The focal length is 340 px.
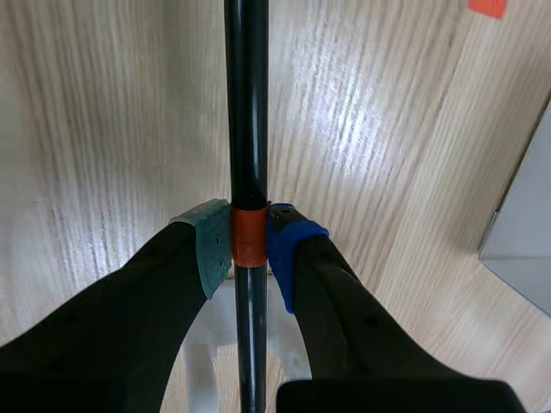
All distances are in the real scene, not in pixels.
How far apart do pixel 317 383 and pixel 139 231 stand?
0.396 ft

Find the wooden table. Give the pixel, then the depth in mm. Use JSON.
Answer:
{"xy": [112, 129], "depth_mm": 121}

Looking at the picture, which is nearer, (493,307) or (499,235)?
(499,235)

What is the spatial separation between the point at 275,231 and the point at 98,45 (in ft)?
0.272

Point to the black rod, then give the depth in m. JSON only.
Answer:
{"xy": [247, 103], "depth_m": 0.090}

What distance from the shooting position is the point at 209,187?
0.470 feet

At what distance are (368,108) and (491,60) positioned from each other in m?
0.063

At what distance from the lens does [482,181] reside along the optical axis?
189mm

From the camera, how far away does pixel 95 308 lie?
61 mm

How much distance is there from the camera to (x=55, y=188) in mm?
125

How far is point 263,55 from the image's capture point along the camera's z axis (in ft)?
0.285

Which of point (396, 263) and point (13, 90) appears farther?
point (396, 263)

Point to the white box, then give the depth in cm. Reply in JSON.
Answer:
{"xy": [525, 258], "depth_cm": 18.9}

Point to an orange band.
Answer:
[249, 234]

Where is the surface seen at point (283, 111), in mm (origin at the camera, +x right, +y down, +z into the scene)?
(1, -38, 136)

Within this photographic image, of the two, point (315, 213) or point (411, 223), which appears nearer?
point (315, 213)

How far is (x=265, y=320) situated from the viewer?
122 millimetres

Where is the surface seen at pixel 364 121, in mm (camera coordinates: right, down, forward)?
(37, -37, 149)

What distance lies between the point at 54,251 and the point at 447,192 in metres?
0.193

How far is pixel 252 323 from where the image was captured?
0.383ft

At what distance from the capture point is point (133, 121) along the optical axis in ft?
0.399
